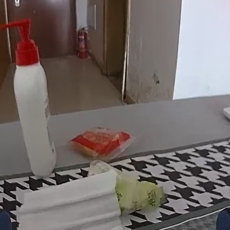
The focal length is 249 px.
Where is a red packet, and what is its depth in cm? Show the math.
Location: (99, 141)
Endpoints: (70, 141), (126, 146)
Span in the image = sqrt((126 - 70)^2 + (146 - 141)^2) = 56 px
Real span ≈ 8.5 cm
Distance from the camera = focal length * real span / span in the image = 249 * 8.5 / 56 = 37.8 cm
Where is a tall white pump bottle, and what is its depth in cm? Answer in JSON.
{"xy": [33, 107], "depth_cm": 27.2}
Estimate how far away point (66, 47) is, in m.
3.597
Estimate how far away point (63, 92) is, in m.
2.470
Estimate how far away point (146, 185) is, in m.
0.264
